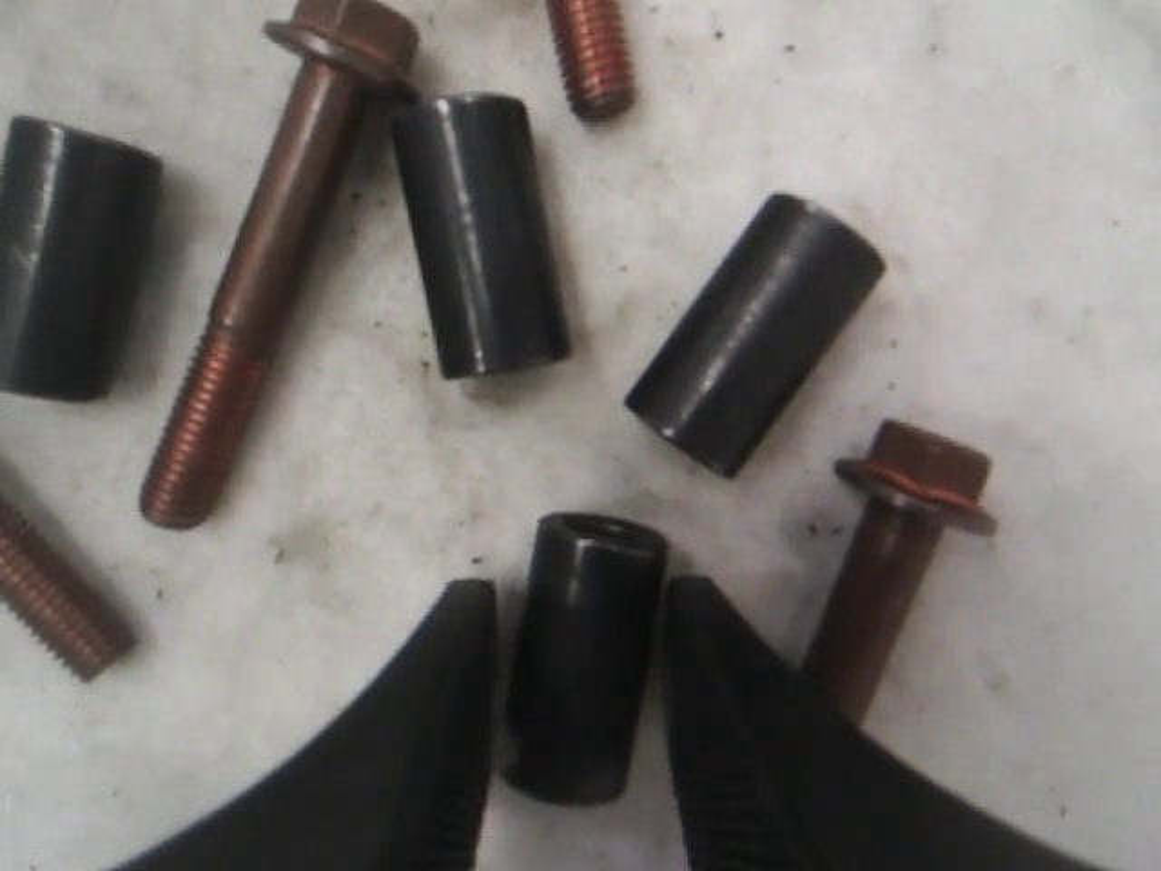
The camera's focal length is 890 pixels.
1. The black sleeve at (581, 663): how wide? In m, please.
Probably around 0.017 m.
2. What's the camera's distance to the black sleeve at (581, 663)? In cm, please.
Around 11.0 cm.
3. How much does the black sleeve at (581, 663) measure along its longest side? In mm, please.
36 mm or so.
